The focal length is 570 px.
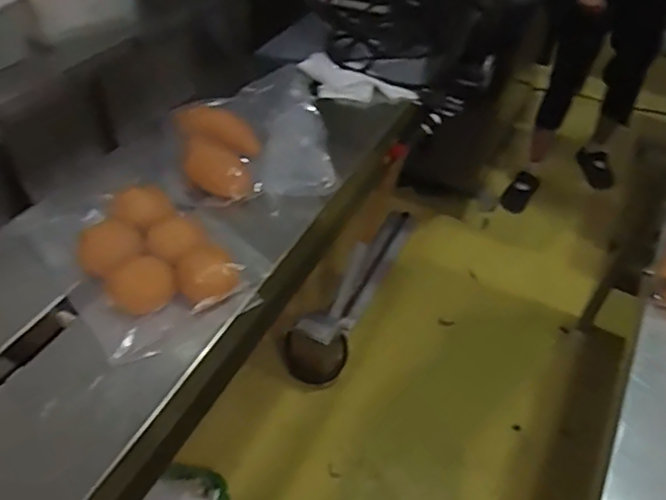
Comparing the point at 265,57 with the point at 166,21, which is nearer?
the point at 166,21

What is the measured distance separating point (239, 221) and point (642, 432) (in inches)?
23.44

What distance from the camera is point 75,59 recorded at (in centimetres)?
96.2

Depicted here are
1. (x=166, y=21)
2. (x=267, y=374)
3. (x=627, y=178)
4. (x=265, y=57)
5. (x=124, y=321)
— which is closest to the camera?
(x=124, y=321)

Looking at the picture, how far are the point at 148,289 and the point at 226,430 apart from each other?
1053mm

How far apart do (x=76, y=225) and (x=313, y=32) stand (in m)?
0.763

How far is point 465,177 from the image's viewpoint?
215.1cm

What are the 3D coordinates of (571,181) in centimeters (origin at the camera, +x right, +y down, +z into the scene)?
(99.5, -28.8, 234.1)

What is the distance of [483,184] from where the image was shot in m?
2.200

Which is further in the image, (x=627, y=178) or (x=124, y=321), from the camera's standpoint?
(x=627, y=178)

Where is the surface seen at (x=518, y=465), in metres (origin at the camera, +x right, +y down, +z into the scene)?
(0.494, 0.573, 1.500)

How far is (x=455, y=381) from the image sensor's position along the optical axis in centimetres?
157.7

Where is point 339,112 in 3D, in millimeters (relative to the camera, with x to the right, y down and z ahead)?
(14, -264, 1100)

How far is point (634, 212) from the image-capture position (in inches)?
97.67

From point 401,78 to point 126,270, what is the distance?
0.719m

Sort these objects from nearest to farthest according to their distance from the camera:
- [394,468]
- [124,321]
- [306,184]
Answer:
[124,321], [306,184], [394,468]

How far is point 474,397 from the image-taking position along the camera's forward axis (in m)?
1.547

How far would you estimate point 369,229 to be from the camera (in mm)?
1714

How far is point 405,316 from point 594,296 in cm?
63.2

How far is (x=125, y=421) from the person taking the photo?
618 millimetres

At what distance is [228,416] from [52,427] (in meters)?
1.125

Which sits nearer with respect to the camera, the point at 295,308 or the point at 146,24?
the point at 146,24

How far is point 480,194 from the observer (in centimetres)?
221.3
